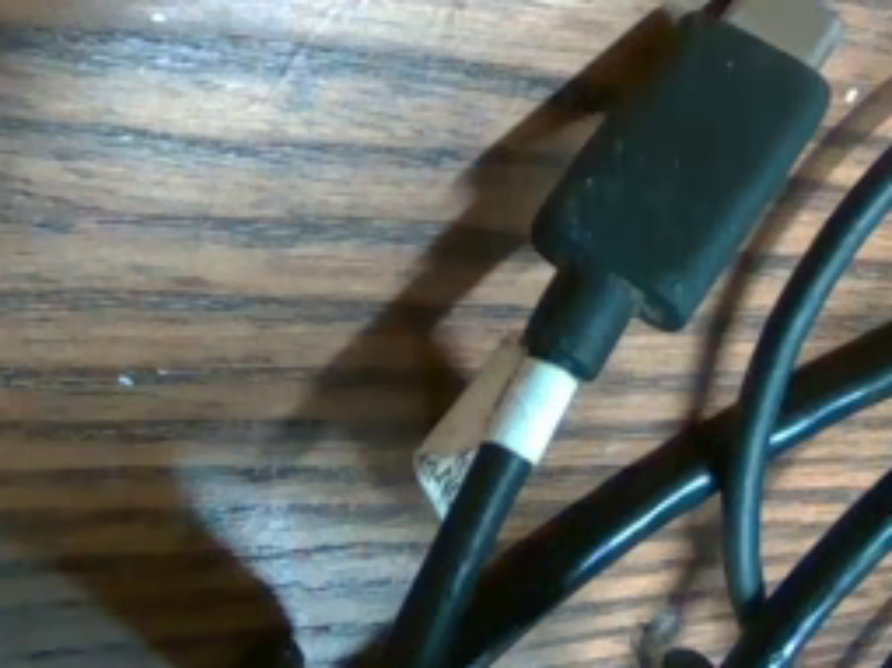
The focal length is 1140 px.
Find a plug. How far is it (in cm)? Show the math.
Pixel: (676, 173)
Edge pixels: (601, 126), (750, 230)
Size in pixels = sqrt((750 - 601)**2 + (230 - 126)**2) = 182 px
Actual size ~ 1.3 cm
Depth = focal length * actual size / size in pixels = 1140 * 1.3 / 182 = 8.1 cm
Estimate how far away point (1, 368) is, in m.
0.075
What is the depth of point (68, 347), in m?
0.076
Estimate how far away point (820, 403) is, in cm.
10.6
